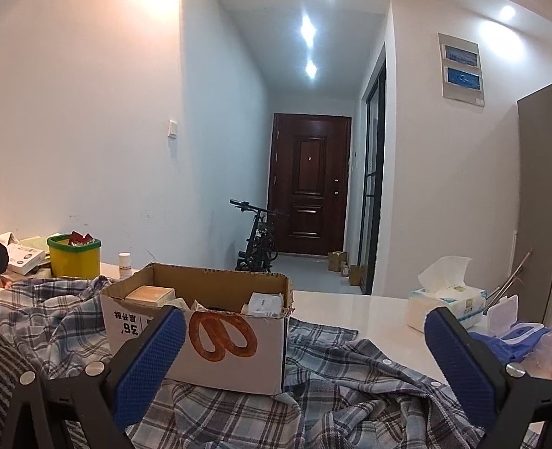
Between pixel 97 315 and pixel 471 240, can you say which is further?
pixel 471 240

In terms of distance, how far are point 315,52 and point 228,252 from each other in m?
2.216

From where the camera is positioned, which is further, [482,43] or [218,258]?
[218,258]

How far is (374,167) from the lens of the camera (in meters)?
2.653

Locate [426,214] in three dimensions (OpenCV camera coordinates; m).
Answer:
(0.889, -0.060, 1.514)

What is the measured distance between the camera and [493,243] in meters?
1.446

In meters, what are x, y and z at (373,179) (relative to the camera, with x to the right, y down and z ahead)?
(0.961, -0.444, 2.674)

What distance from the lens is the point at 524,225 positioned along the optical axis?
131.8cm

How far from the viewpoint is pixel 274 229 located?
14.419 feet

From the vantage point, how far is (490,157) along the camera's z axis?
1.401m

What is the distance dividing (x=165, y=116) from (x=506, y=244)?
2239 millimetres

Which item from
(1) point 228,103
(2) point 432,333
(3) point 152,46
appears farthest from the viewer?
(1) point 228,103

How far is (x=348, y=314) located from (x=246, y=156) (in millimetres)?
2711

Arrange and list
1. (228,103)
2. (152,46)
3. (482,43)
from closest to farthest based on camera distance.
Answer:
(152,46) < (482,43) < (228,103)

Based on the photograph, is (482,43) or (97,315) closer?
(97,315)

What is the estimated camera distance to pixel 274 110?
418.6 centimetres

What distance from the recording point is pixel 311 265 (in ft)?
12.447

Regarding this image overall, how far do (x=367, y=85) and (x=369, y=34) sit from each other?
775 mm

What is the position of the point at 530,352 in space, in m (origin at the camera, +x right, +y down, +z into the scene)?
(0.343, 0.179, 0.240)

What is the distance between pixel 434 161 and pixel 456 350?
1711 millimetres

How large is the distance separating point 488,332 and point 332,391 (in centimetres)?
28.0

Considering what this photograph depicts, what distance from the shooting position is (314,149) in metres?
4.200

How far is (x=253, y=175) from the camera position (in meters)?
3.369
